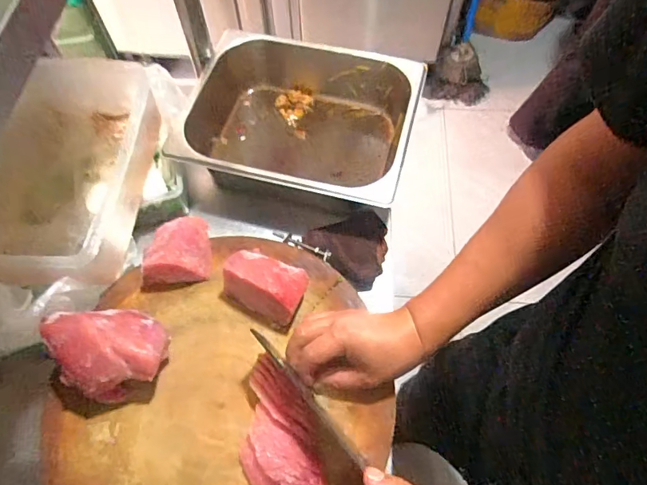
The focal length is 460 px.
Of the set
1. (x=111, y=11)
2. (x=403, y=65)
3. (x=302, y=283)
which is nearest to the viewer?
(x=302, y=283)

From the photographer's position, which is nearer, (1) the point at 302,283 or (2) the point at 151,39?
(1) the point at 302,283

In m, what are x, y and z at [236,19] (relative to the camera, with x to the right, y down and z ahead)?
(-0.352, -0.907, 1.859)

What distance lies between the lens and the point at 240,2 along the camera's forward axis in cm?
180.8

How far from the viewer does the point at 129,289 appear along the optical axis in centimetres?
55.2

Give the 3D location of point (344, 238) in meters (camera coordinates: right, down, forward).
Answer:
(0.030, -0.005, 0.650)

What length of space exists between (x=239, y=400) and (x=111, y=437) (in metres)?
0.136

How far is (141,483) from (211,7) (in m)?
1.721

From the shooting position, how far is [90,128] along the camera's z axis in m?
0.660

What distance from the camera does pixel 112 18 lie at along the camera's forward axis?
59.07 inches

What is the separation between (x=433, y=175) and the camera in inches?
71.99

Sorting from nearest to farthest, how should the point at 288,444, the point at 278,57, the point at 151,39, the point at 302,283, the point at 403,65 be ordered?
the point at 288,444
the point at 302,283
the point at 403,65
the point at 278,57
the point at 151,39

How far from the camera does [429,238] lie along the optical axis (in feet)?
5.935

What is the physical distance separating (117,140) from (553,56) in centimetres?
200.4

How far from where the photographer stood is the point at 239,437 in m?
0.480

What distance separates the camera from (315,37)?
6.870 feet

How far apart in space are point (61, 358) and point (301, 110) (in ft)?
1.657

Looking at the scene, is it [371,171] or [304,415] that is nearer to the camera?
[304,415]

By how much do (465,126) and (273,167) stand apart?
132.4cm

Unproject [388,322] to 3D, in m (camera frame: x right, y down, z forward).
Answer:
(0.067, 0.082, 0.470)

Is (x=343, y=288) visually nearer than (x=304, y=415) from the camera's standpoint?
No

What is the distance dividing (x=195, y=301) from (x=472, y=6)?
1698mm

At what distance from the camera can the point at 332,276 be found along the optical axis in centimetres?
56.0
